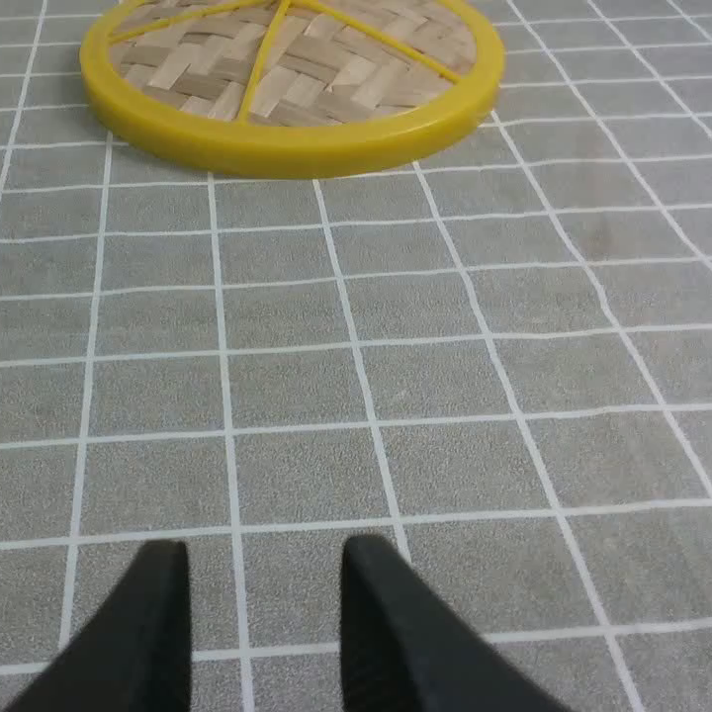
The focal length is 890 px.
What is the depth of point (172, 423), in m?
0.30
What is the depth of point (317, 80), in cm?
43.7
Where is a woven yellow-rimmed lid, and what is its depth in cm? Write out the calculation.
Position in the image: (292, 70)
Edges: (86, 89), (498, 89)
Apparent size = 498 - 86 = 412 px
Actual size ~ 20.6 cm
Distance from the camera = focal length * actual size / apparent size = 890 * 20.6 / 412 = 44.5 cm
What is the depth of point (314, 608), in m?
0.25
